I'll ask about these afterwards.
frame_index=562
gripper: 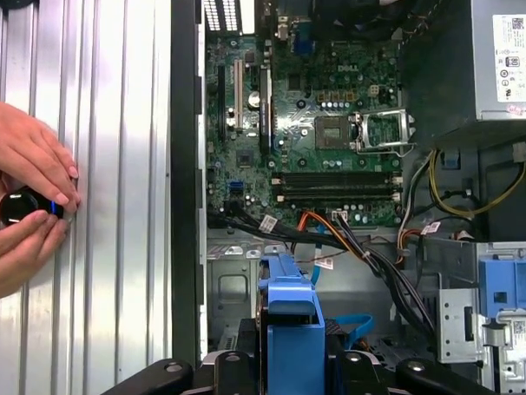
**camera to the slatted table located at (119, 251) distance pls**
44.5 cm

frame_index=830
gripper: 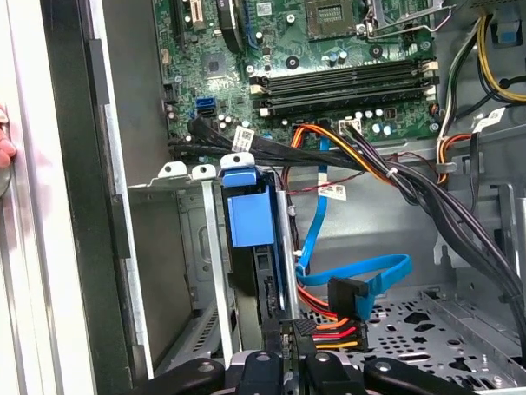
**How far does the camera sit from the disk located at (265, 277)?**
18.5 cm

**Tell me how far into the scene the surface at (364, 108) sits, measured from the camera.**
30.9 cm

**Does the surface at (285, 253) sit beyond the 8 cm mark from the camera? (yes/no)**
Yes

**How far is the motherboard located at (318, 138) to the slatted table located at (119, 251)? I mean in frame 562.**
29.5 cm

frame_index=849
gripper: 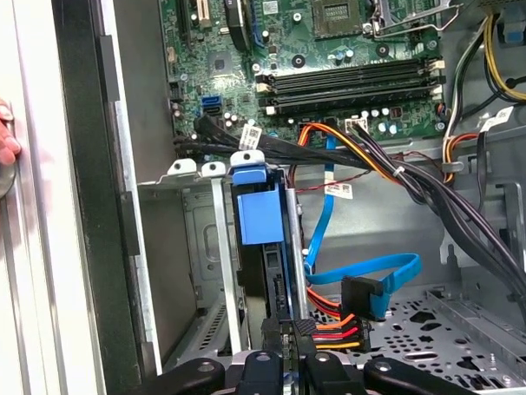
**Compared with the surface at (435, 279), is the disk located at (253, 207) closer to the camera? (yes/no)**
Yes

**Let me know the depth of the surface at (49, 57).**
34.7 cm

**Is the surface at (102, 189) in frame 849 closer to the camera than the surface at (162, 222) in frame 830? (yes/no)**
Yes

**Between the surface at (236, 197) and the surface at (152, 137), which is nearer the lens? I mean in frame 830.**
The surface at (236, 197)

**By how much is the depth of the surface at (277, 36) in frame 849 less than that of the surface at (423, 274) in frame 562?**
6.4 cm

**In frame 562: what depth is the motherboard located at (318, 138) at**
44.0 cm

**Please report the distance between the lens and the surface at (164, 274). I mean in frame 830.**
26.7 cm

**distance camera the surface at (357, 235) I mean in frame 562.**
43.9 cm

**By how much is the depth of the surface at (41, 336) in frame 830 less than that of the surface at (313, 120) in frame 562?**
8.5 cm

